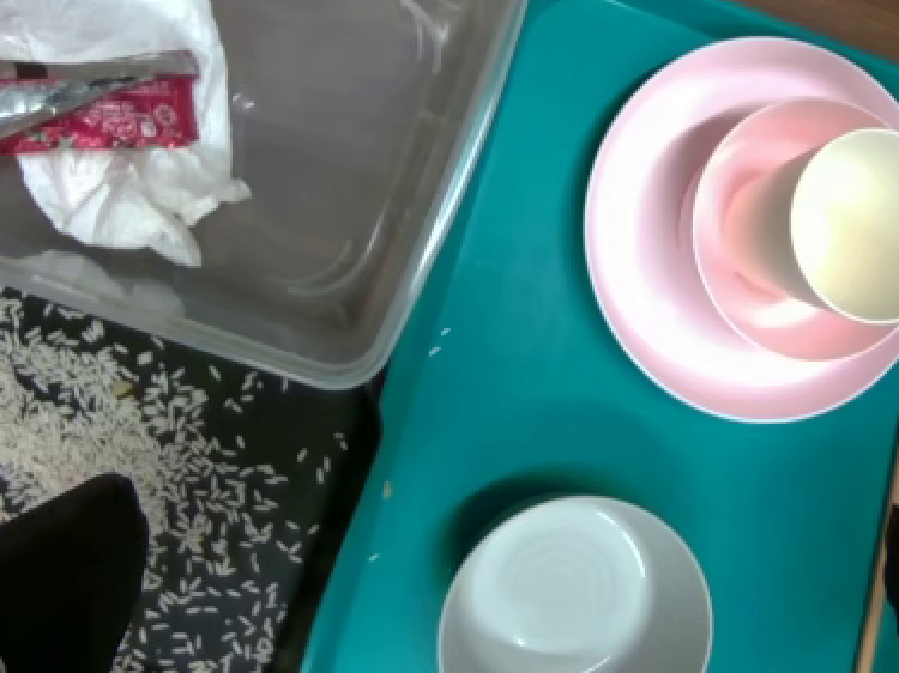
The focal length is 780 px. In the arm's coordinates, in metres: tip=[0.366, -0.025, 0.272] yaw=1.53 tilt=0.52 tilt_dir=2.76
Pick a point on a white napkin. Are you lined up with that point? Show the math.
White napkin: at (104, 1)
Going straight down, the gripper lands at: (410, 333)
Offset right in the picture ≈ -0.128 m
Offset up in the picture ≈ 0.139 m
Picture right, in the arm's axes = (cos(yaw), sin(yaw)) = (cos(1.53), sin(1.53)) = (0.041, 0.999)
Picture up, in the arm's axes = (-sin(yaw), cos(yaw)) = (-0.999, 0.041)
Move = offset right × picture right + offset up × picture up = -0.128 × (0.041, 0.999) + 0.139 × (-0.999, 0.041) = (-0.144, -0.122) m
Target = tip + move = (0.366, -0.025) + (-0.144, -0.122) = (0.222, -0.147) m
Length of the move = √((-0.144)² + (-0.122)²) = 0.189 m
Lined up (within 0.02 m)? 0.189 ≥ 0.02, so no
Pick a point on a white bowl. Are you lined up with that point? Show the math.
White bowl: at (578, 592)
Going straight down, the gripper lands at: (410, 333)
Offset right in the picture ≈ 0.082 m
Offset up in the picture ≈ -0.126 m
Picture right, in the arm's axes = (cos(yaw), sin(yaw)) = (cos(1.53), sin(1.53)) = (0.041, 0.999)
Picture up, in the arm's axes = (-sin(yaw), cos(yaw)) = (-0.999, 0.041)
Move = offset right × picture right + offset up × picture up = 0.082 × (0.041, 0.999) + (-0.126) × (-0.999, 0.041) = (0.129, 0.077) m
Target = tip + move = (0.366, -0.025) + (0.129, 0.077) = (0.495, 0.052) m
Length of the move = √(0.129² + 0.077²) = 0.150 m
Lined up (within 0.02 m)? 0.150 ≥ 0.02, so no
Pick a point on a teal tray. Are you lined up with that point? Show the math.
Teal tray: at (526, 413)
Going straight down, the gripper lands at: (410, 333)
Offset right in the picture ≈ 0.057 m
Offset up in the picture ≈ -0.039 m
Picture right, in the arm's axes = (cos(yaw), sin(yaw)) = (cos(1.53), sin(1.53)) = (0.041, 0.999)
Picture up, in the arm's axes = (-sin(yaw), cos(yaw)) = (-0.999, 0.041)
Move = offset right × picture right + offset up × picture up = 0.057 × (0.041, 0.999) + (-0.039) × (-0.999, 0.041) = (0.041, 0.055) m
Target = tip + move = (0.366, -0.025) + (0.041, 0.055) = (0.407, 0.030) m
Length of the move = √(0.041² + 0.055²) = 0.069 m
Lined up (within 0.02 m)? 0.069 ≥ 0.02, so no
